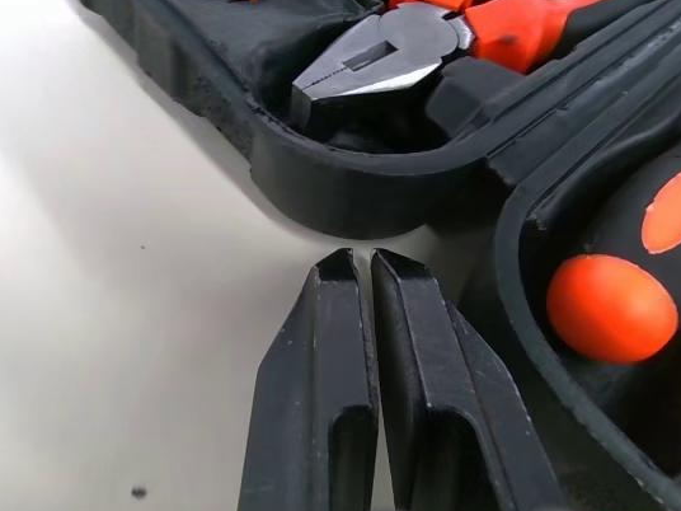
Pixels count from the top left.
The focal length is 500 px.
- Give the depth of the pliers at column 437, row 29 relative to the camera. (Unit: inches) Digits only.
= 4.5
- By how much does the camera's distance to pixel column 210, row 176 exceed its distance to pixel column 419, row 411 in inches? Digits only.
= 2.2
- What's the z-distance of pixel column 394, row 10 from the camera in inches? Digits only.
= 4.7
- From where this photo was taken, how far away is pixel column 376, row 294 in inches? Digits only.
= 3.7
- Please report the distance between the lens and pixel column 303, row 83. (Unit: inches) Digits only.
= 4.0
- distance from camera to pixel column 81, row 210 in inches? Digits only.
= 4.2
